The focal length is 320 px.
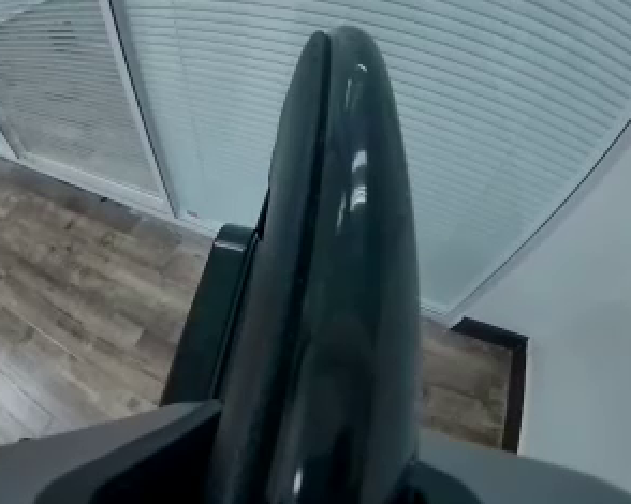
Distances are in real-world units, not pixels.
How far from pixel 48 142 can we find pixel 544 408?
2.359 meters

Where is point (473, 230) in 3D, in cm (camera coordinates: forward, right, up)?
(90.6, 45.8, 6.1)

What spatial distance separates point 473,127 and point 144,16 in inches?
33.29

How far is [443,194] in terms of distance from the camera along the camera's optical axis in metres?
0.845

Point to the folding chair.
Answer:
(329, 264)

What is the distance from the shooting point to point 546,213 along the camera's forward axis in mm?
774

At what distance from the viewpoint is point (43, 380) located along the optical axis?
88.7 cm

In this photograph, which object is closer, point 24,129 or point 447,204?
point 447,204

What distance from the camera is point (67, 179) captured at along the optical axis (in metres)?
1.366

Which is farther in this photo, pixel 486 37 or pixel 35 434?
pixel 35 434

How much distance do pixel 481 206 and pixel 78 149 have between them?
159.5cm

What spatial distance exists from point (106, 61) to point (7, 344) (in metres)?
1.138

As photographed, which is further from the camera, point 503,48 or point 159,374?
point 159,374

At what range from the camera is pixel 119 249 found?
1222mm

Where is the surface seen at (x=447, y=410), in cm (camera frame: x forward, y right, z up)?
(110.8, 49.6, -58.2)

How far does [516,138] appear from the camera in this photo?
2.152 ft

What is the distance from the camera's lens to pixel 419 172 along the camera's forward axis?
0.817 metres

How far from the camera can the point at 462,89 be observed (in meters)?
0.617
